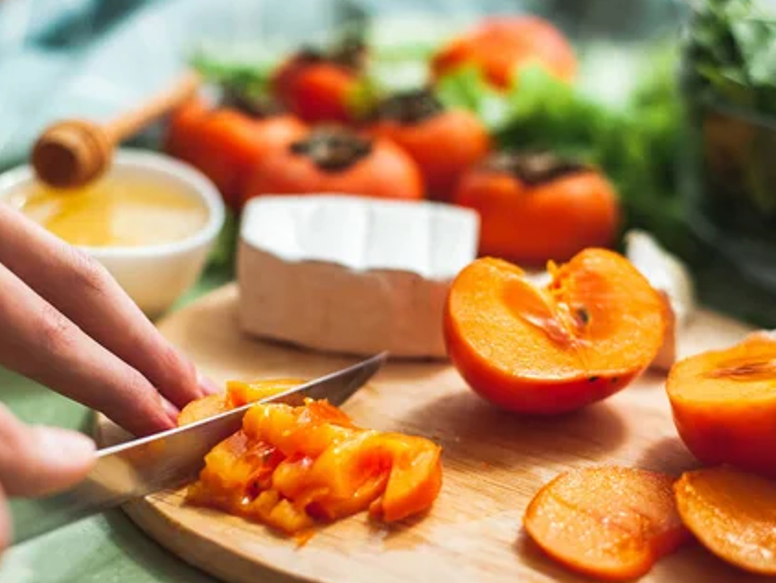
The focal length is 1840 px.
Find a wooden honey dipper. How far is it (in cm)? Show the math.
Pixel: (98, 140)
Endpoints: (35, 173), (199, 81)
Apparent size = √((199 - 35)² + (173 - 81)²) = 188 px
Real size ≈ 8.4 cm
Depth = focal length × real size / apparent size = 1840 × 8.4 / 188 = 82.2 cm
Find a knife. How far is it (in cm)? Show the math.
Pixel: (164, 457)
Endpoints: (13, 526), (385, 357)
Apparent size = √((385 - 13)² + (526 - 357)²) = 409 px
Real size ≈ 14.3 cm
Depth = focal length × real size / apparent size = 1840 × 14.3 / 409 = 64.3 cm
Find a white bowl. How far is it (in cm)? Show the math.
Pixel: (149, 260)
Endpoints: (13, 168), (205, 263)
Apparent size = √((205 - 13)² + (263 - 168)²) = 214 px
Real size ≈ 9.4 cm
Depth = focal length × real size / apparent size = 1840 × 9.4 / 214 = 80.8 cm
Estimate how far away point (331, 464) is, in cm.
64.5
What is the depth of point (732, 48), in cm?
85.4
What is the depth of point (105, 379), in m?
0.654
